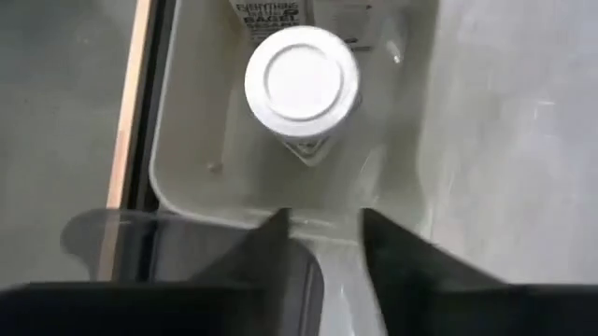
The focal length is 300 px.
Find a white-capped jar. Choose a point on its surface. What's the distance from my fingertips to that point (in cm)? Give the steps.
Where the fingertips would meet: pixel (329, 223), depth ≈ 11.0 cm
White-capped jar: pixel (302, 74), depth ≈ 11.0 cm
Forward = object depth - fingertip depth = 11.0 - 11.0 = 0.0 cm
Right of the fingertips ≈ -1.0 cm
Down from the fingertips ≈ -5.4 cm
Distance = sqrt(forward^2 + right^2 + down^2) = sqrt(0.0^2 + (-1.0)^2 + (-5.4)^2) = 5.5 cm
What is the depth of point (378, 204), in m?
0.22
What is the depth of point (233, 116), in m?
0.23
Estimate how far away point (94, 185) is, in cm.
114.7
